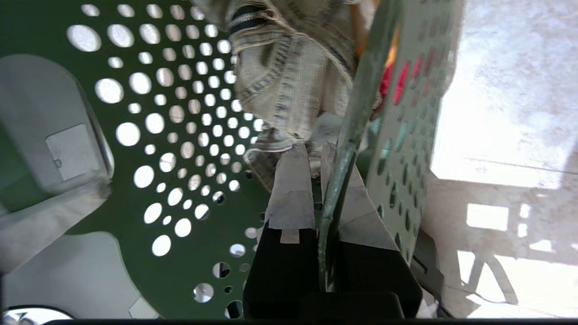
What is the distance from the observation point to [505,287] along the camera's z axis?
597 mm

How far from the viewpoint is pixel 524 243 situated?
551mm
